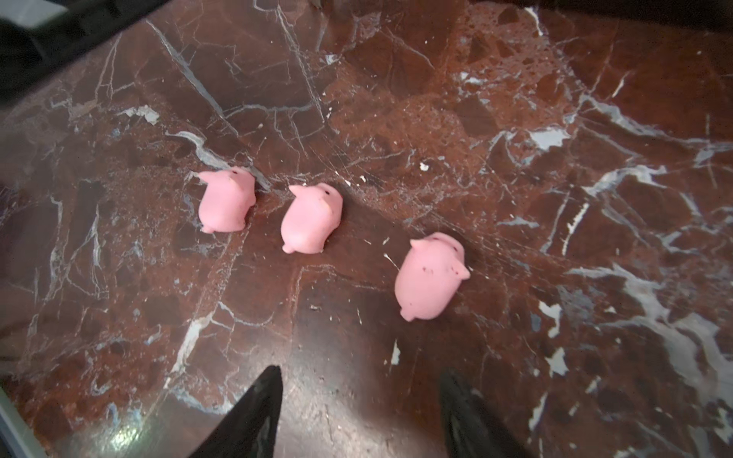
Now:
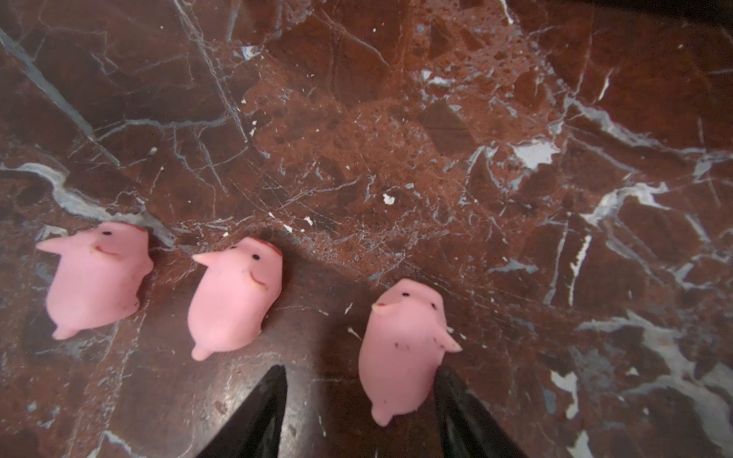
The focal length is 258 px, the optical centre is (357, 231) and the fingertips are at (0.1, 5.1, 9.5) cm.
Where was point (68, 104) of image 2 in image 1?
[208, 93]
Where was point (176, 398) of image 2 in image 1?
[263, 287]
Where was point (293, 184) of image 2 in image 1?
[354, 152]
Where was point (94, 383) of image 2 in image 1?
[214, 271]
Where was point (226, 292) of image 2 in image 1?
[307, 211]
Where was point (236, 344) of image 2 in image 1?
[310, 247]
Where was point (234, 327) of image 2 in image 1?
[310, 235]
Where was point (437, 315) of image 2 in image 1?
[456, 253]
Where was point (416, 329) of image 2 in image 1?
[439, 260]
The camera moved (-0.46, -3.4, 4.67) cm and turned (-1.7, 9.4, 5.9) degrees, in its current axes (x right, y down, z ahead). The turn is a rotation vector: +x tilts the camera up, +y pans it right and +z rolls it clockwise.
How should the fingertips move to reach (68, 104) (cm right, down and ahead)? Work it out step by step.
Match in image 1: (208, 93)
Lens distortion: small
Corrected for the turn = (208, 93) rotated by (1.7, -9.4, -5.9) degrees = (125, 85)
Parallax in x = 125 - 68 = 57 px
Pixels from centre = 125 - 357 = -232 px
Depth = (focal length * move right - pixels from centre * move ahead) / parallax = (258 * (-0.46) - (-232) * 4.67) / 57 = (-118.68 - (-1083.44)) / 57 = 964.76 / 57 = 16.9 cm
Right of the camera ≈ -19.0 cm
Down from the camera ≈ -7.8 cm
Offset = (right, down, depth) - fingertips = (-19.0, -7.8, 16.9) - (0.1, 5.1, 9.5) = (-19.1, -12.9, 7.4) cm
Between the fingers? no
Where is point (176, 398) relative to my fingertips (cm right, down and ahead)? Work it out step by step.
Match in image 1: (263, 287)
Lens distortion: small
Corrected for the turn = (263, 287) rotated by (1.7, -9.4, -5.9) degrees = (219, 295)
Parallax in y = 295 - 398 = -103 px
Pixels from centre = 295 - 231 = 64 px
Depth = (focal length * move down - pixels from centre * move ahead) / parallax = (258 * (-3.4) - 64 * 4.67) / (-103) = (-877.2 - 298.88) / (-103) = -1176.08 / (-103) = 11.4 cm
Right of the camera ≈ -8.0 cm
Down from the camera ≈ 6.9 cm
Offset = (right, down, depth) - fingertips = (-8.0, 6.9, 11.4) - (0.1, 5.1, 9.5) = (-8.1, 1.8, 1.9) cm
Between the fingers? no
